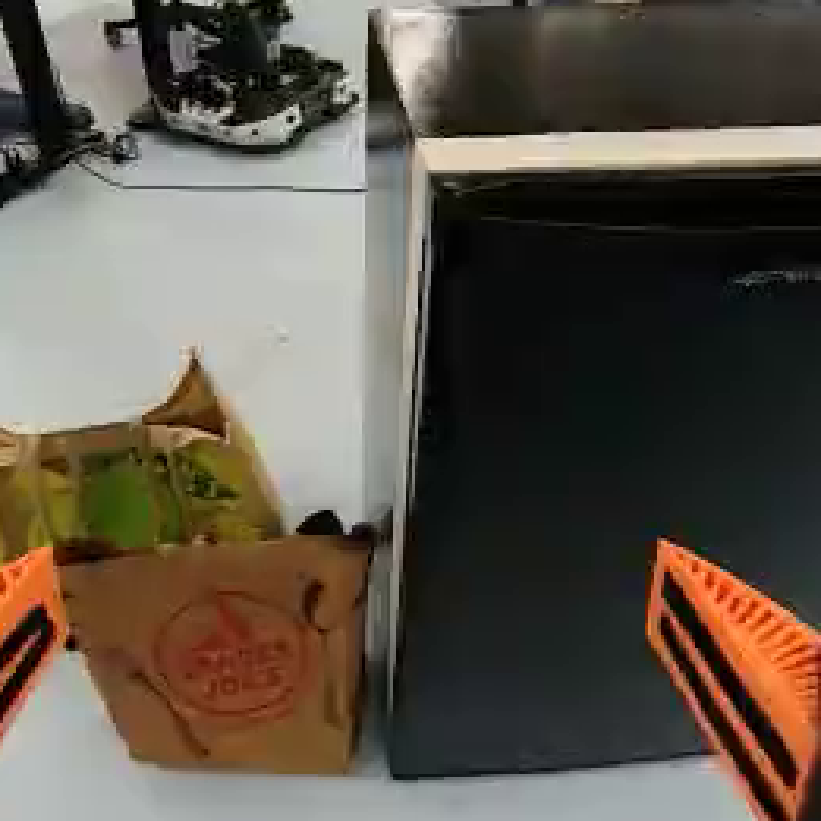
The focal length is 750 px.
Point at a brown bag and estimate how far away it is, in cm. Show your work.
Pixel: (149, 703)
Opposite edges: (83, 654), (363, 654)
Size in pixels = 363 - 83 = 280 px
Physical size ~ 32.1 cm
Depth = focal length * physical size / size in pixels = 750 * 32.1 / 280 = 86.0 cm
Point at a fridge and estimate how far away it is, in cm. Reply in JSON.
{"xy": [725, 463], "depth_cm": 59.5}
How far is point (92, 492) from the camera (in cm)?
106.0
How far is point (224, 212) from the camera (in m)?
2.13
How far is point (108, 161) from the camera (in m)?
2.40
